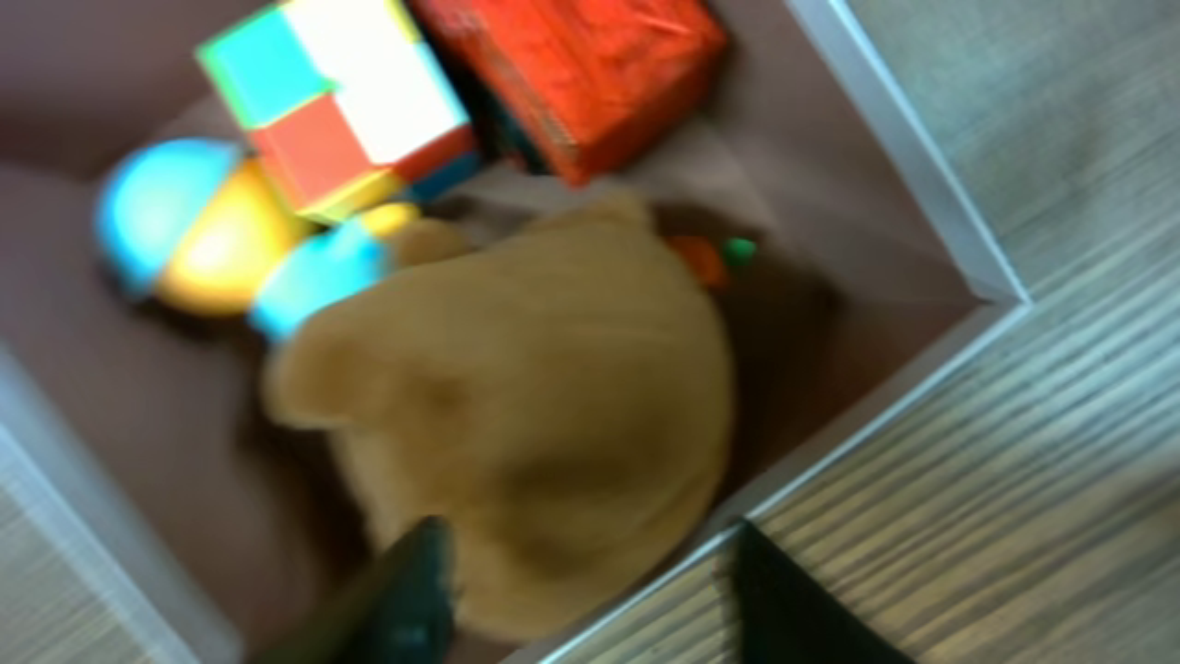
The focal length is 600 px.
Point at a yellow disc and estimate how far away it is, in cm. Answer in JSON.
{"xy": [244, 237], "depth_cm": 16.2}
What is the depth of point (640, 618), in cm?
22.4
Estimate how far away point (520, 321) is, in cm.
13.0
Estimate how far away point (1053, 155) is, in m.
0.22
